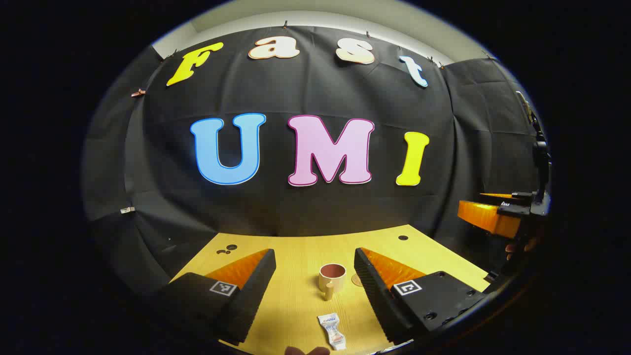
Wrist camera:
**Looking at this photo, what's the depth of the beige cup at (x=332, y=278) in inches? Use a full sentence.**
The beige cup at (x=332, y=278) appears at a camera distance of 13.6 inches.

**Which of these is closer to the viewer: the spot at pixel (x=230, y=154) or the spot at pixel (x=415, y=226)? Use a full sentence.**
Of the spot at pixel (x=230, y=154) and the spot at pixel (x=415, y=226), the one in front from the camera's view is the spot at pixel (x=230, y=154).

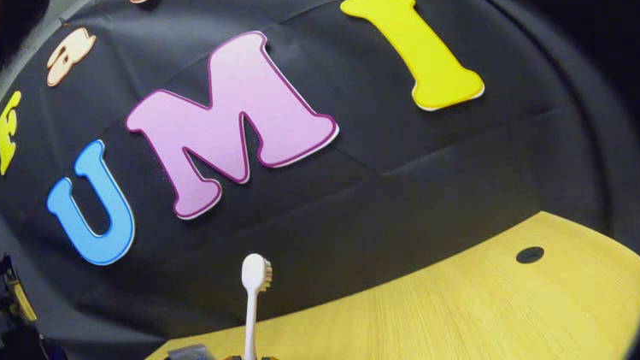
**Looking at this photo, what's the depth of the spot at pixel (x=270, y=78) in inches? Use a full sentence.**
The spot at pixel (x=270, y=78) appears at a camera distance of 18.6 inches.

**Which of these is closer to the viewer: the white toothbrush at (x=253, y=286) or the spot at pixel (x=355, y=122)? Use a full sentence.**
Of the white toothbrush at (x=253, y=286) and the spot at pixel (x=355, y=122), the one in front from the camera's view is the white toothbrush at (x=253, y=286).

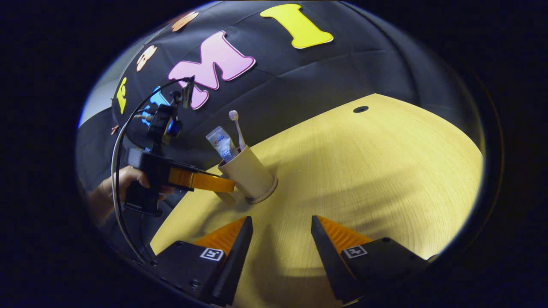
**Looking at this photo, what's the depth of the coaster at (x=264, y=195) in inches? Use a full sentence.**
The coaster at (x=264, y=195) appears at a camera distance of 10.1 inches.

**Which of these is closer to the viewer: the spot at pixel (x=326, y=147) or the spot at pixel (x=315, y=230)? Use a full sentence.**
Of the spot at pixel (x=326, y=147) and the spot at pixel (x=315, y=230), the one in front from the camera's view is the spot at pixel (x=315, y=230).

